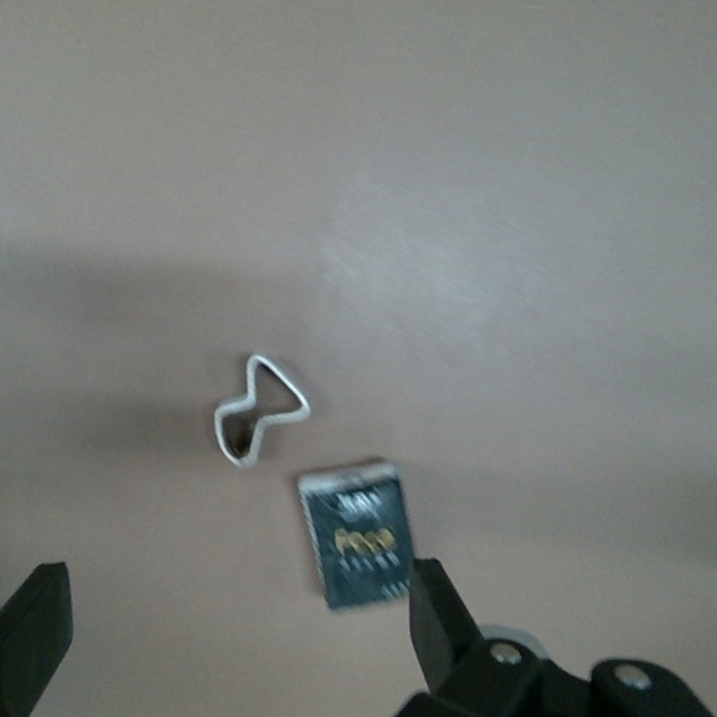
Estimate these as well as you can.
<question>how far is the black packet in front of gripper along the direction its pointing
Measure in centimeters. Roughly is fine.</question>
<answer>13 centimetres</answer>
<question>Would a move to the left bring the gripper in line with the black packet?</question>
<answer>no</answer>
